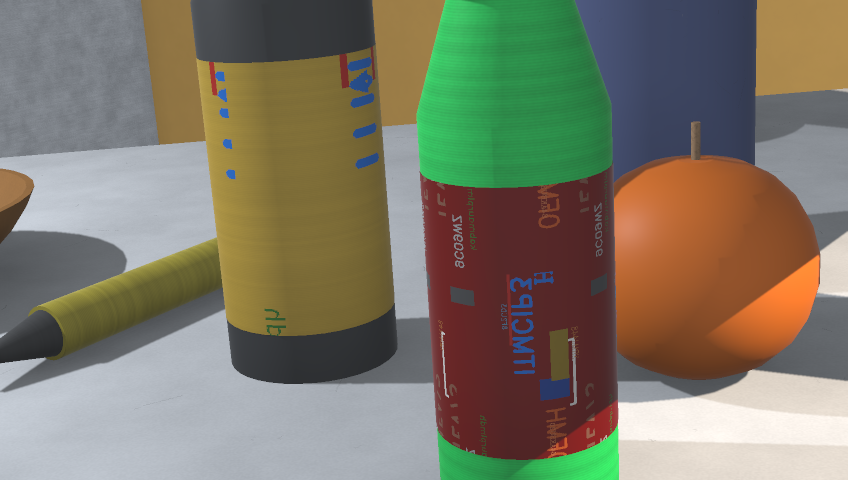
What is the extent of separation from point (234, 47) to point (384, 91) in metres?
2.949

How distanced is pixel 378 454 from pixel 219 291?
0.155m

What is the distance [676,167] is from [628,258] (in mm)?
30

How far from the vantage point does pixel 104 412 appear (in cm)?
34.0

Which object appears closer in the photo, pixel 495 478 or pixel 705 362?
pixel 495 478

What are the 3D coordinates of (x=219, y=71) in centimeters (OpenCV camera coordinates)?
(-5.6, -4.6, 33.2)

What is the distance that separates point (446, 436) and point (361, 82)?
0.113 metres

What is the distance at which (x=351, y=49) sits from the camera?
1.095 ft

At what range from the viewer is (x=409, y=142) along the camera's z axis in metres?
0.684

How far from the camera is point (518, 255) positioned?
0.250m

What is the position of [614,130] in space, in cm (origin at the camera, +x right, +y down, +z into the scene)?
(6.1, -3.5, 38.5)

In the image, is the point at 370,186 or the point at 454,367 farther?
the point at 370,186

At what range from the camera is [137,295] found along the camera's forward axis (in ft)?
1.314

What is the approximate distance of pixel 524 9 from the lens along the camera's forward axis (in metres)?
0.243

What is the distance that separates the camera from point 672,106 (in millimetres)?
382

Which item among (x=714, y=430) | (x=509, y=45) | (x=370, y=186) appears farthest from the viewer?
(x=370, y=186)

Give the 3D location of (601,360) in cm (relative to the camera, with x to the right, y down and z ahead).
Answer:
(3.9, 2.6, 26.4)

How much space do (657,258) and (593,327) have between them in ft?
0.180

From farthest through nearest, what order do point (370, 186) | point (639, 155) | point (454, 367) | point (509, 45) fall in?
1. point (639, 155)
2. point (370, 186)
3. point (454, 367)
4. point (509, 45)

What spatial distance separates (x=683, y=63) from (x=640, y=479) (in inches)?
5.95

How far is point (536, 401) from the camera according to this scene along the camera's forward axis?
0.259 metres

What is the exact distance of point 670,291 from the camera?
0.307m
